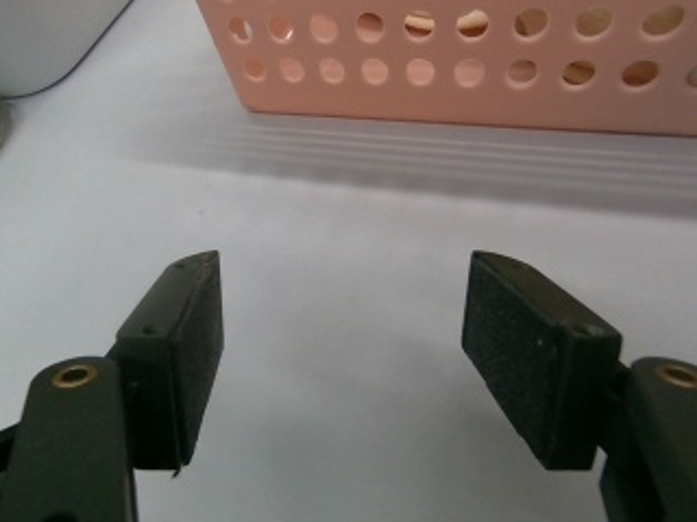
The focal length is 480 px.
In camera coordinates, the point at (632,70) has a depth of 14cm.
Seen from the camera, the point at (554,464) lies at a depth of 7cm.
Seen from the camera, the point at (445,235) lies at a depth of 14cm.
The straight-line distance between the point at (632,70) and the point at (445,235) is 7cm.
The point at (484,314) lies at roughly 9cm from the camera.
